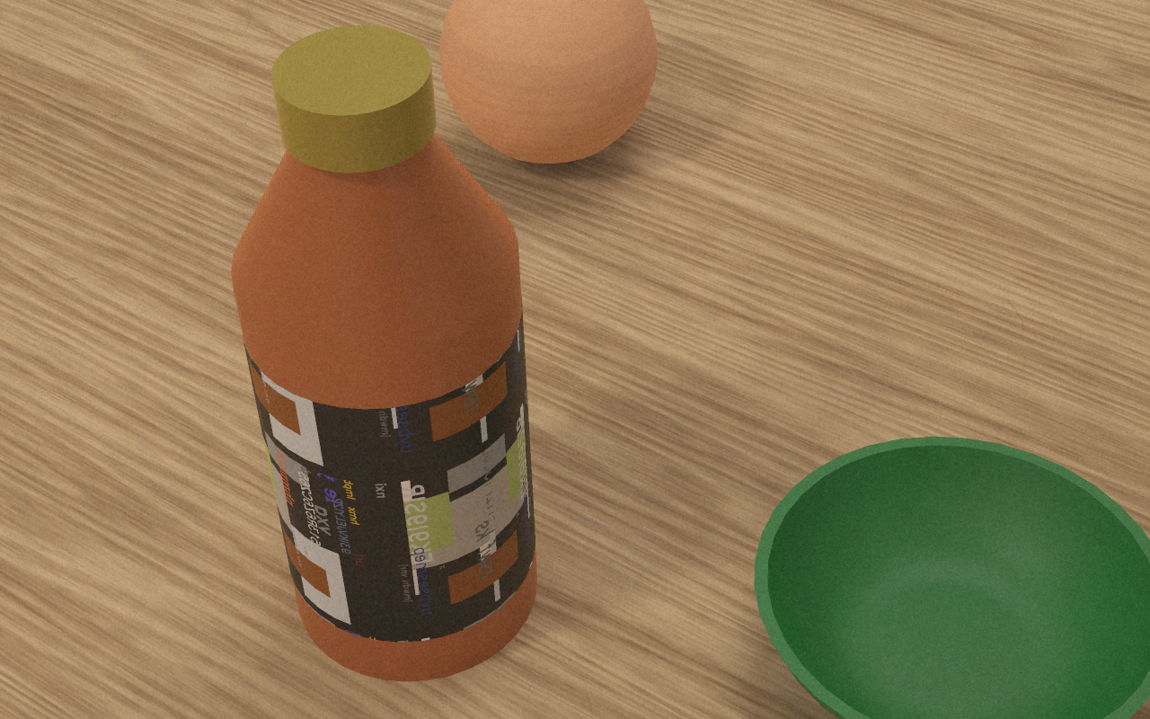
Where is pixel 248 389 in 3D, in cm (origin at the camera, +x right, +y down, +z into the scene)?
(-9.0, 0.8, 48.6)

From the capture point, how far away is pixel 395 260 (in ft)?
1.111

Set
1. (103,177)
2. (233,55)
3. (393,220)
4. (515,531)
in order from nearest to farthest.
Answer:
1. (393,220)
2. (515,531)
3. (103,177)
4. (233,55)

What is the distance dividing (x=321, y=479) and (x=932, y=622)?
0.150m

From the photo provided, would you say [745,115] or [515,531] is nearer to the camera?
[515,531]

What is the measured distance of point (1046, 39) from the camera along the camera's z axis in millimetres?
604

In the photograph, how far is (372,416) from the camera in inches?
13.92

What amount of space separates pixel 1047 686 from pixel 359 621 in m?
0.157

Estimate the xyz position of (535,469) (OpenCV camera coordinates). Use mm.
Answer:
(-10, 29, 462)

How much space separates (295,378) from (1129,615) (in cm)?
19.5

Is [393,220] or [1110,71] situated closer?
[393,220]

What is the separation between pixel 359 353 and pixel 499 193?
21.3 centimetres

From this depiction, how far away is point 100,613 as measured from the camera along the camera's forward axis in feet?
1.412

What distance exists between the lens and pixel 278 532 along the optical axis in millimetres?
448

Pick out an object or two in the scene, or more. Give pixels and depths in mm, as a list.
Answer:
- bowl [957,586]: 425 mm

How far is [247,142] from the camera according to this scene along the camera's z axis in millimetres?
570

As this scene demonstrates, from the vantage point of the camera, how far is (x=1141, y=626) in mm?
396

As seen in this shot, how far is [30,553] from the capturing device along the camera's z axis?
1.460 ft
